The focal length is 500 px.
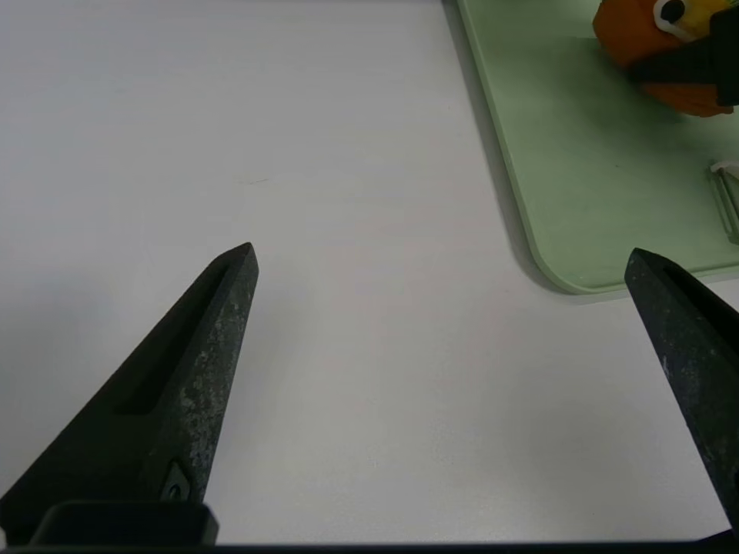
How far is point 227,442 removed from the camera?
0.763ft

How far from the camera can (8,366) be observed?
228 mm

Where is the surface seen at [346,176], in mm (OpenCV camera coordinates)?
(-13, -58, 288)

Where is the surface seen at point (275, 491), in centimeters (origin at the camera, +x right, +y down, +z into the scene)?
(-4.2, 9.8, 22.9)

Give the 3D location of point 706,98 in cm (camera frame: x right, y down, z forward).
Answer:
(22.4, -11.9, 31.3)

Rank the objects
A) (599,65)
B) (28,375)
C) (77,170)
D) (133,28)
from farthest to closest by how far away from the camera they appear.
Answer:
(599,65) > (133,28) > (77,170) > (28,375)

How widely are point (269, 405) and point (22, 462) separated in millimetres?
102

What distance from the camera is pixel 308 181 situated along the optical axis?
11.15 inches

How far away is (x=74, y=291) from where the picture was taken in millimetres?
243

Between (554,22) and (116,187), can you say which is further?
(554,22)

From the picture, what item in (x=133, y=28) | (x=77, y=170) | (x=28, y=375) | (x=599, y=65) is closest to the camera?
(x=28, y=375)

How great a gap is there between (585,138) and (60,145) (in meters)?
0.313

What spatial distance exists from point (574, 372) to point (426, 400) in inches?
3.49

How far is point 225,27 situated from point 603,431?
1.063 ft

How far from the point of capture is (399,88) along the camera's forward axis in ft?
1.038

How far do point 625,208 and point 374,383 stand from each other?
203 mm

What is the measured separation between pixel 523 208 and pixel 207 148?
0.183 meters

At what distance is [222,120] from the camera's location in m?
0.287

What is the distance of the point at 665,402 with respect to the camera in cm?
27.6

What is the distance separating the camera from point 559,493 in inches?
9.82

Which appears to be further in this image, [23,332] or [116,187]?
[116,187]

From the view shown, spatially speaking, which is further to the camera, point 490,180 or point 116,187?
point 490,180

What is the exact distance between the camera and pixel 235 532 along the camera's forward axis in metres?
0.221
